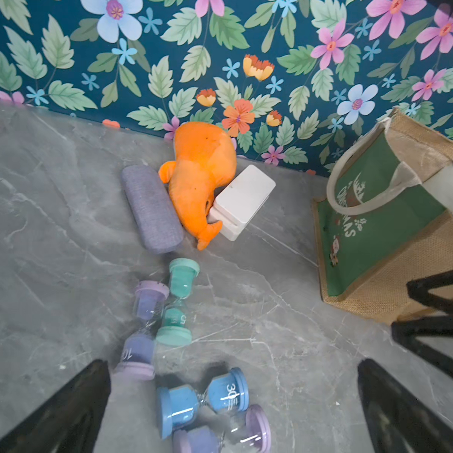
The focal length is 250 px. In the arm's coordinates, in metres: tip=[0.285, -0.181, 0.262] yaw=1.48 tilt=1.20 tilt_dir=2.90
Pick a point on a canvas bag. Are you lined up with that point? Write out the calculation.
Canvas bag: pixel (396, 243)
Going straight down, the gripper lands at: (149, 427)
Error right in the picture ≈ 0.269 m
Error up in the picture ≈ 0.187 m
Picture right, in the arm's axes = (cos(yaw), sin(yaw)) = (cos(1.48), sin(1.48)) = (0.091, 0.996)
Picture up, in the arm's axes = (-sin(yaw), cos(yaw)) = (-0.996, 0.091)
Move = error right × picture right + error up × picture up = 0.269 × (0.091, 0.996) + 0.187 × (-0.996, 0.091) = (-0.162, 0.285) m
Goal = tip + move = (0.285, -0.181) + (-0.162, 0.285) = (0.123, 0.104) m
Distance to move = √((-0.162)² + 0.285²) = 0.328 m
Lined up (within 0.02 m)? 0.328 ≥ 0.02, so no
